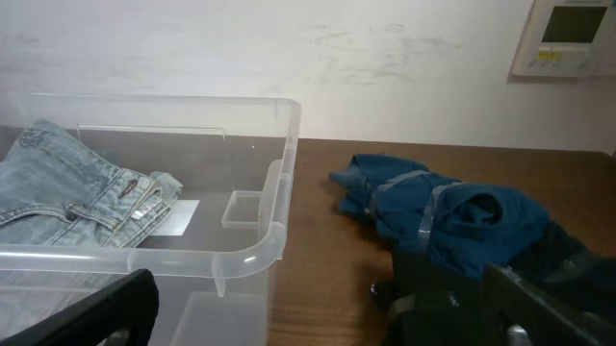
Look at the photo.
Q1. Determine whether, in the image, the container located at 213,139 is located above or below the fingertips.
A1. above

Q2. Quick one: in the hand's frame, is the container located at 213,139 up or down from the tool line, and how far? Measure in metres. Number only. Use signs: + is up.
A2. -0.059

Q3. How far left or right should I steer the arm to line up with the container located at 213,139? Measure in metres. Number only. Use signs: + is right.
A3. -0.121

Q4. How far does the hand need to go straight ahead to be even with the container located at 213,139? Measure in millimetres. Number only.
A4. 312

